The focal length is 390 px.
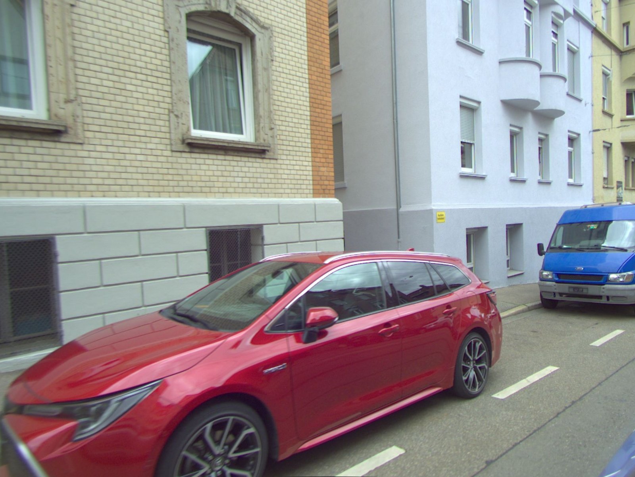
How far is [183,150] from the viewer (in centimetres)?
548

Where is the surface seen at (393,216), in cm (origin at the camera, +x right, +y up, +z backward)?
(195, 54, -998)

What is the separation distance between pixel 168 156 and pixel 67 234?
60.1 inches

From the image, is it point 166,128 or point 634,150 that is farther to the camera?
point 634,150

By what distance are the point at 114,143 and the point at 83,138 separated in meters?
0.34

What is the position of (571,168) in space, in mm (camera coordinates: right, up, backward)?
(10263, 2733, -15544)

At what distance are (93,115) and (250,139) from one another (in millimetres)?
2288

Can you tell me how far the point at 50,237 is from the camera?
4503mm

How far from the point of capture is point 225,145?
5820 mm

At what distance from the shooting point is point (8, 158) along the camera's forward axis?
14.2 ft

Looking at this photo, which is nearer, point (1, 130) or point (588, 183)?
point (1, 130)

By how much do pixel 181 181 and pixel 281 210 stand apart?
1615 mm

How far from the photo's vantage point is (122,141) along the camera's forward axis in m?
5.01

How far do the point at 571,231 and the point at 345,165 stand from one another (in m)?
6.14

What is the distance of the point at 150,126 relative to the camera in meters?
5.23

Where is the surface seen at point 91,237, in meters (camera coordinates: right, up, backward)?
(-2.67, 0.01, -4.76)

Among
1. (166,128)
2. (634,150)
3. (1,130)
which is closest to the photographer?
(1,130)

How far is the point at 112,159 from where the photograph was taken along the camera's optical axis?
496 centimetres

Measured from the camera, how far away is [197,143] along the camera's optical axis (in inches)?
220

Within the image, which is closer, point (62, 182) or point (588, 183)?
point (62, 182)

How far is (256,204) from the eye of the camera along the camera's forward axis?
240 inches

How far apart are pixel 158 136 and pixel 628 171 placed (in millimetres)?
22345

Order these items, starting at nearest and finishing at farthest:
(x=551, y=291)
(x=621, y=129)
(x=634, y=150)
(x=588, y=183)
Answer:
(x=551, y=291), (x=588, y=183), (x=621, y=129), (x=634, y=150)
